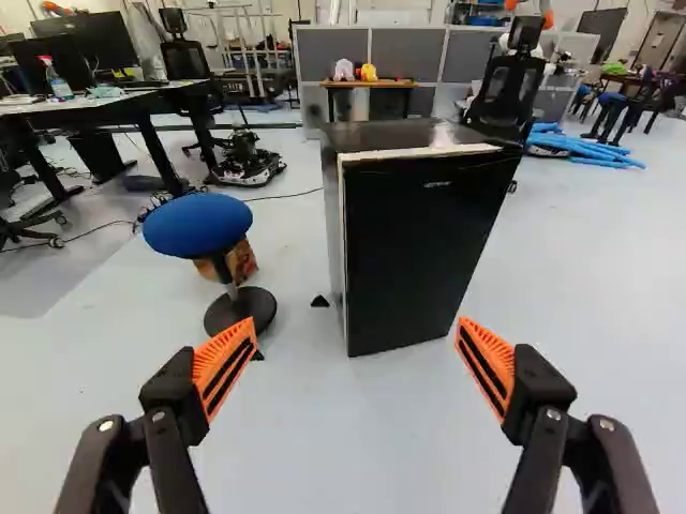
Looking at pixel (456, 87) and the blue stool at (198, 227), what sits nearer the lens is the blue stool at (198, 227).
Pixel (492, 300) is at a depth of 1.29 m.
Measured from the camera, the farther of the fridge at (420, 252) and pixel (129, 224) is pixel (129, 224).
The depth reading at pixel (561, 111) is 3.15 m.
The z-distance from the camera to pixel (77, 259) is 1.55 m.
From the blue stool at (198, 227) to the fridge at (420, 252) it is 0.67 m.
